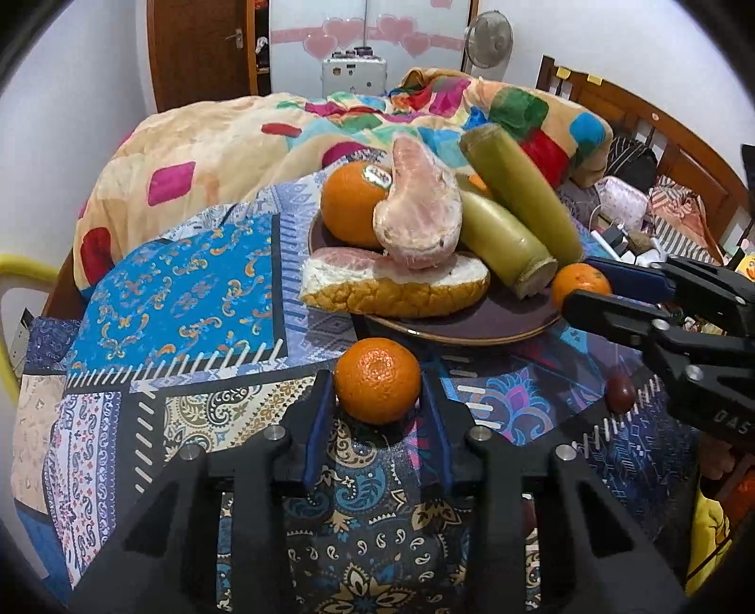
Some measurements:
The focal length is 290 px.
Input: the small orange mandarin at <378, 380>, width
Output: Looks like 3.4cm.
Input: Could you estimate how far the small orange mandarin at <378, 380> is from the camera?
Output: Estimated at 10.5cm.
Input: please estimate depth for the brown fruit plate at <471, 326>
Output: Looks like 14.9cm.
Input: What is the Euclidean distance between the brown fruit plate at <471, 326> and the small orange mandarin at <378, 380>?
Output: Straight line: 6.9cm.
